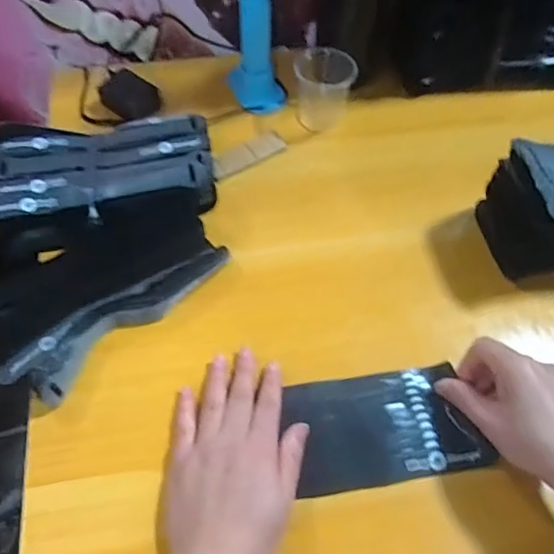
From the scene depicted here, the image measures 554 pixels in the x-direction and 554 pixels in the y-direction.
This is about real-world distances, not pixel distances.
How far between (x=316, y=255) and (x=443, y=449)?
0.689 feet

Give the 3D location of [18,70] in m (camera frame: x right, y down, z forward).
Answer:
(-0.350, -0.279, 0.706)

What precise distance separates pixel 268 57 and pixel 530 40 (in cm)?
33.1

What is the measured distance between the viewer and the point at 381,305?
474 mm

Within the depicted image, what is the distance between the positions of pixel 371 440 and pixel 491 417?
8.7cm

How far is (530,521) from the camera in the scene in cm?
37.1

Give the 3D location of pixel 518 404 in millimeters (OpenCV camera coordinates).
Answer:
(162, 86, 352)

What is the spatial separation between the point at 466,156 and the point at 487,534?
0.354 meters

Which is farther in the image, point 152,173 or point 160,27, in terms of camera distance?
point 160,27

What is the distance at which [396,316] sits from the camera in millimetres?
465

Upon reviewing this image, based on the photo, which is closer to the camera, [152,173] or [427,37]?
[152,173]

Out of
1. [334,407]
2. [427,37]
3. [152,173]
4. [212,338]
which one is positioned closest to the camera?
[334,407]

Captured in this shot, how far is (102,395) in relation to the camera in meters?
0.406

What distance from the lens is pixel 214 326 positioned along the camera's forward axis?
45.4 cm

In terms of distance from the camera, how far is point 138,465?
382mm

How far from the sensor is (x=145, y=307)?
1.466 feet

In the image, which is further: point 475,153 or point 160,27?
point 160,27

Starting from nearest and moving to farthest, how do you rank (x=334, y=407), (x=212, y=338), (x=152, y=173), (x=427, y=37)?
1. (x=334, y=407)
2. (x=212, y=338)
3. (x=152, y=173)
4. (x=427, y=37)

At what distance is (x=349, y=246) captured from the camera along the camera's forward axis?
0.515 metres

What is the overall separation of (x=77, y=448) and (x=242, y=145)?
348 mm

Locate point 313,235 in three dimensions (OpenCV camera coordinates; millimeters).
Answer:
(37, -41, 525)

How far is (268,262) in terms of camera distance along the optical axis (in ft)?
1.646
